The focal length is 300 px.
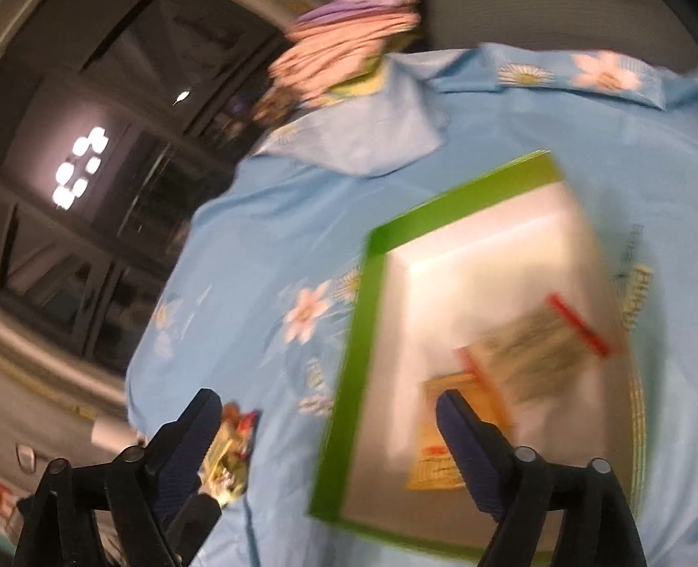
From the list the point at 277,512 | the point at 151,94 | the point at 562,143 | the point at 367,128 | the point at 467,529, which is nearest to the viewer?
the point at 467,529

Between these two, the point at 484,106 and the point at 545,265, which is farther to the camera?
the point at 484,106

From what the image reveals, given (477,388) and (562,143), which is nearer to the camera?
(477,388)

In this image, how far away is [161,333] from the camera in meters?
0.653

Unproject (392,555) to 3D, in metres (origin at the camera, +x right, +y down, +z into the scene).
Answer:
(0.040, 0.213, 0.164)

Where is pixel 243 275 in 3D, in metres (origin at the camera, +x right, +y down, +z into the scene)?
(-0.227, -0.019, 0.626)

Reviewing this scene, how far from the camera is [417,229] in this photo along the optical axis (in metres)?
0.286

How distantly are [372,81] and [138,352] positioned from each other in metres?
0.889

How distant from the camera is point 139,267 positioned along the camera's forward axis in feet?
3.479

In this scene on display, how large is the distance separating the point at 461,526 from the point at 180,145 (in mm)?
1325

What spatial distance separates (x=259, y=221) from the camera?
2.001 feet

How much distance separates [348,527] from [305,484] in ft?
0.510

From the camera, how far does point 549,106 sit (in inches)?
10.52

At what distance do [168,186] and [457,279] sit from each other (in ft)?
3.964

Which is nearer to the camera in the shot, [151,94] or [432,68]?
[432,68]

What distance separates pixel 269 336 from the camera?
511 mm

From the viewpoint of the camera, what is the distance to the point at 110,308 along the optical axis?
3.521 ft

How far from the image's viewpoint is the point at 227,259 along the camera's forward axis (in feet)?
2.053

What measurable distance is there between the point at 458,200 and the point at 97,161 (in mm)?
1351

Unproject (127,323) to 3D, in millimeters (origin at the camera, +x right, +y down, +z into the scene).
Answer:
(-1041, 172, 1134)

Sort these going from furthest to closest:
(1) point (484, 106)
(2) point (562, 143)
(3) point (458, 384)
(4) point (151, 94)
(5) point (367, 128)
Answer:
(4) point (151, 94), (5) point (367, 128), (1) point (484, 106), (2) point (562, 143), (3) point (458, 384)

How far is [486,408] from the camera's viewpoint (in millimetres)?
168

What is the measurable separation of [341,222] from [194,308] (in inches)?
15.83
